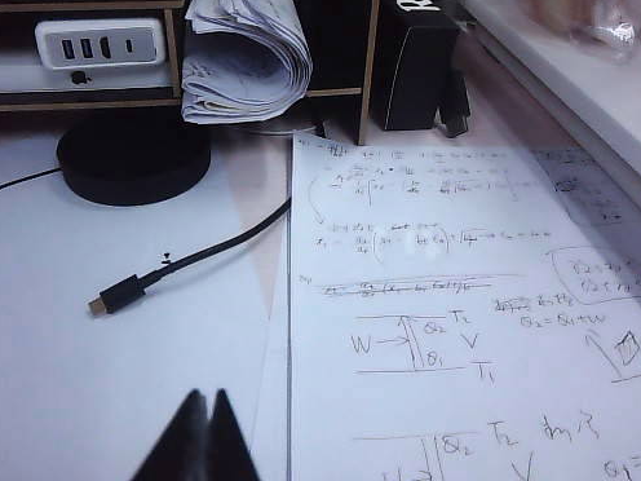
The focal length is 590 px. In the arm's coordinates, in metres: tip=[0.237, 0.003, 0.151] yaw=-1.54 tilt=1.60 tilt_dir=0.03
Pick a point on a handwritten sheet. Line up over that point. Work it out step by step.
Handwritten sheet: pixel (482, 307)
Spot straight below the gripper: below the image
Error right in the image ~ 0.109 m
Error up in the image ~ 0.155 m
Image right, in the arm's axes = (cos(yaw), sin(yaw)) = (cos(-1.54), sin(-1.54)) = (0.031, -1.000)
Image up, in the arm's axes = (-sin(yaw), cos(yaw)) = (1.000, 0.031)
Move = error right * image right + error up * image up = 0.109 * (0.031, -1.000) + 0.155 * (1.000, 0.031) = (0.158, -0.104) m
Goal = tip + move = (0.237, 0.003) + (0.158, -0.104) = (0.395, -0.101) m
Length of the move = sqrt(0.158**2 + (-0.104)**2) = 0.189 m
Lined up to begin with (within 0.02 m)? 0.189 >= 0.02, so no
